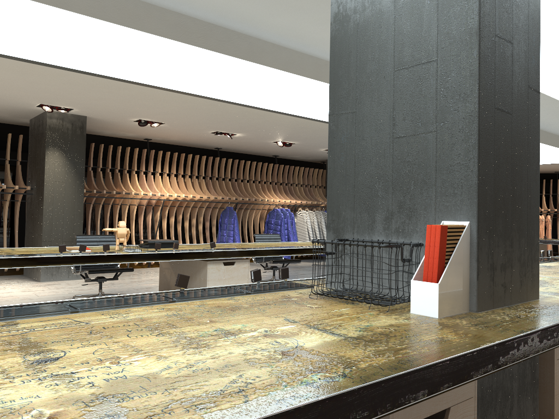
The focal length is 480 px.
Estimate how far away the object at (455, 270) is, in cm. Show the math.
Opposite edges: (443, 220), (442, 317)
Real span ≈ 40.9 cm
Apparent span = sqrt((443 - 442)^2 + (317 - 220)^2) = 97 px
Depth = focal length * real span / apparent span = 480 * 40.9 / 97 = 202.4 cm
